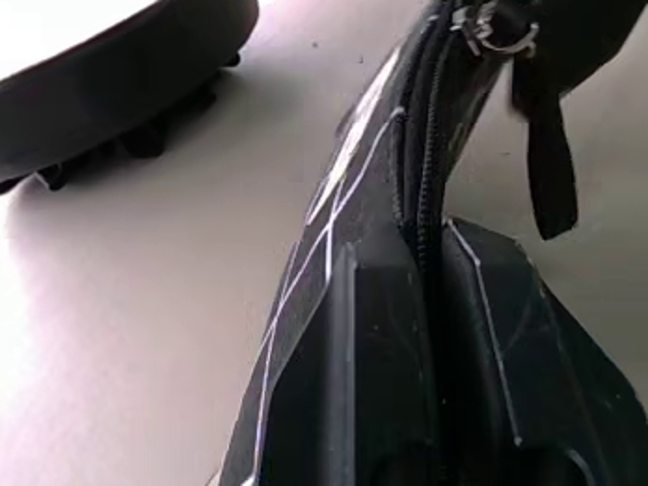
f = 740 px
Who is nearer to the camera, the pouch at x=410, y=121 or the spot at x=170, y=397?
From the camera's viewpoint, the closer of the pouch at x=410, y=121 and the spot at x=170, y=397 is the pouch at x=410, y=121.
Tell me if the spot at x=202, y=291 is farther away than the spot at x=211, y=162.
no
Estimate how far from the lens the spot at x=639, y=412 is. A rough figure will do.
The range from the camera to the spot at x=639, y=412 is 7cm.
